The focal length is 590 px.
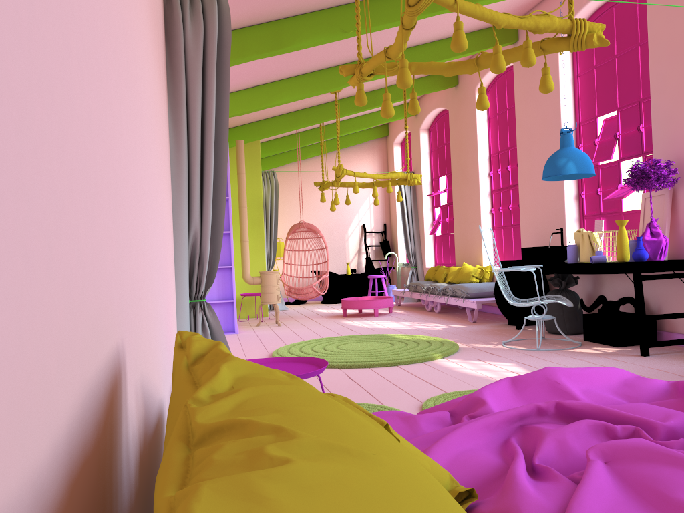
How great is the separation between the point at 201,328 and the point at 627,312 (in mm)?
4569

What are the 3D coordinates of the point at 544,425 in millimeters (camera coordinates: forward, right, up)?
(1877, 642, -513)

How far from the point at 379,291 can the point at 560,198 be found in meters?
5.25

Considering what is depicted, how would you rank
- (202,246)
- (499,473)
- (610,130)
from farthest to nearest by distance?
(610,130) > (202,246) > (499,473)

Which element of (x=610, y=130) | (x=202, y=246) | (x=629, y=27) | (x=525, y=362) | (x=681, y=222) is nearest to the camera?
(x=202, y=246)

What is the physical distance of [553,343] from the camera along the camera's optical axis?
602 centimetres

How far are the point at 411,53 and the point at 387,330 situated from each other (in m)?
3.67

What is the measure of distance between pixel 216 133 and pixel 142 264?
2.04m

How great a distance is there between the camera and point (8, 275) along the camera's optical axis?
0.61 meters

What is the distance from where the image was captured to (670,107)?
18.2 ft

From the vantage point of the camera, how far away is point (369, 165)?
14.2 metres

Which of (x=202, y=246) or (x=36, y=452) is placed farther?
(x=202, y=246)

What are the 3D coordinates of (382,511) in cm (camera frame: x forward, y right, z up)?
(61, 4, -26)

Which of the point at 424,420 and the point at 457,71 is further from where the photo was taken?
the point at 457,71

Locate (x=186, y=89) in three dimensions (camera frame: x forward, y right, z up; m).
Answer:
(3.57, -0.94, 1.05)

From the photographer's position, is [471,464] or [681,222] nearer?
[471,464]

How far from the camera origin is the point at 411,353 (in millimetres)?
5513

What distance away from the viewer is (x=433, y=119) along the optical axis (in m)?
11.8

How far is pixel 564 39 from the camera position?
156 inches

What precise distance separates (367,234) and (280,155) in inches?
109

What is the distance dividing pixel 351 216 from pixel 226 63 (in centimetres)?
1047

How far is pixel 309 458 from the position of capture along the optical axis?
66 centimetres

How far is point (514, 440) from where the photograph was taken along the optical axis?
1.81 meters
